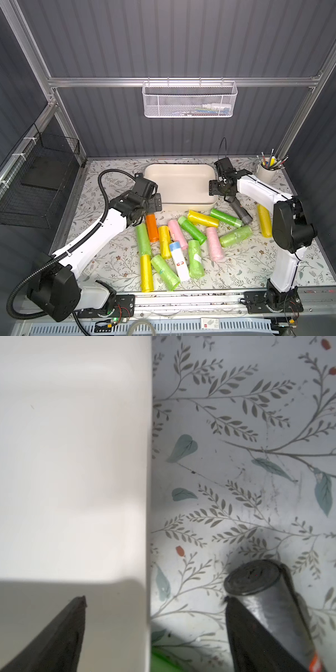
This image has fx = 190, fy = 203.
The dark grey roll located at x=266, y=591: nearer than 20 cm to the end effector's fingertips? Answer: yep
